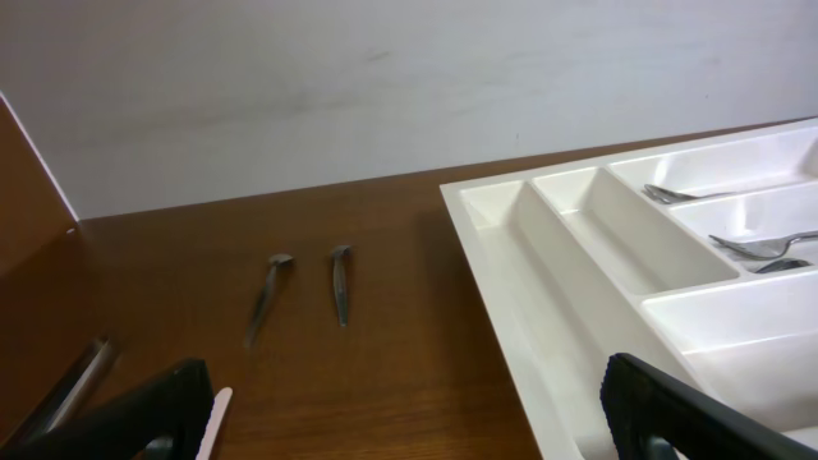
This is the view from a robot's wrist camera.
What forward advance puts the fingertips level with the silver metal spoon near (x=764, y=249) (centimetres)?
About 24.5 centimetres.
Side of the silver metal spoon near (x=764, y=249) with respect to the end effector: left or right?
It's right for the silver metal spoon near (x=764, y=249).
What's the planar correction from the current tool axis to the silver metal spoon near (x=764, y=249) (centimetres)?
Move 30.9 centimetres right and 10.0 centimetres down.
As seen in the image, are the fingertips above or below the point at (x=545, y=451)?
The fingertips appear above the point at (x=545, y=451) in the image.
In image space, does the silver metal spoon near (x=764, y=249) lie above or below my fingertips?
In the picture, the silver metal spoon near (x=764, y=249) is above the fingertips.
